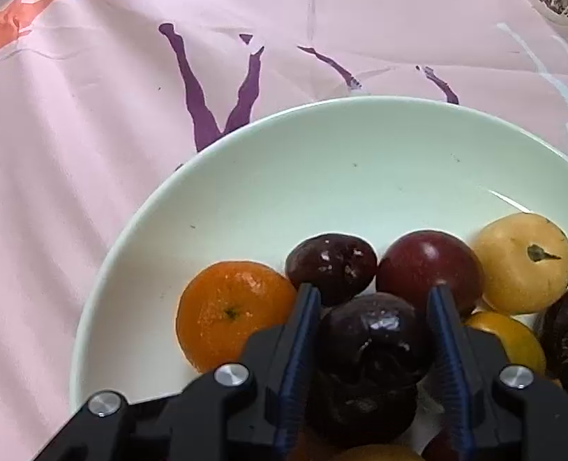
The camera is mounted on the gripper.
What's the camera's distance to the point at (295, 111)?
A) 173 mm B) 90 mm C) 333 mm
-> A)
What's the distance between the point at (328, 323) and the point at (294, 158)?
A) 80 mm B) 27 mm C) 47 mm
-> A)
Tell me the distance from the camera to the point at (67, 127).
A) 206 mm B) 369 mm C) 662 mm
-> A)
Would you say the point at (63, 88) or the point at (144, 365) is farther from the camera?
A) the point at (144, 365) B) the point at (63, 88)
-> B)
